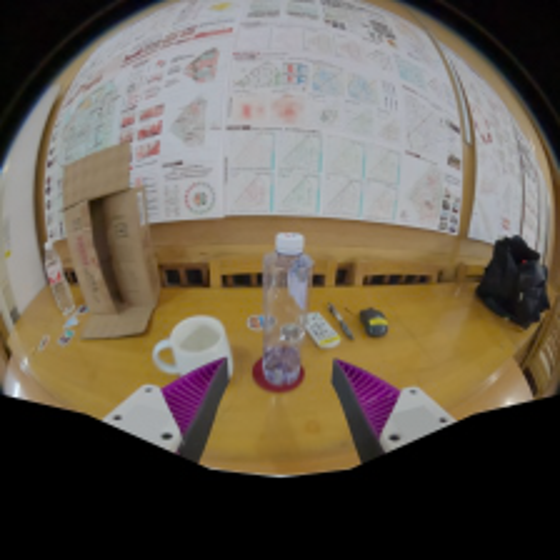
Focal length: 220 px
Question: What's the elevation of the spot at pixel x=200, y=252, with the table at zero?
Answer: 8 cm.

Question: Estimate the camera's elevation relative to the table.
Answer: 31 cm.

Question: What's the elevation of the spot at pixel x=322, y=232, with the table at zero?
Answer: 14 cm.

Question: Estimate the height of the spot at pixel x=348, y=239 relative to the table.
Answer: 13 cm.

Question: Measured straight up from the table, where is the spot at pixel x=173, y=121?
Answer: 48 cm.

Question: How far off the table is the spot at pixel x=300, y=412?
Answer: 0 cm.

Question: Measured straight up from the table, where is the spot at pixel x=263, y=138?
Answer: 40 cm.

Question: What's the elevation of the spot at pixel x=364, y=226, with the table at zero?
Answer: 17 cm.

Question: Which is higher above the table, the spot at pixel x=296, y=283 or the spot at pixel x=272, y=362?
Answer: The spot at pixel x=296, y=283.

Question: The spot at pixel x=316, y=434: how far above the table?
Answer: 0 cm.

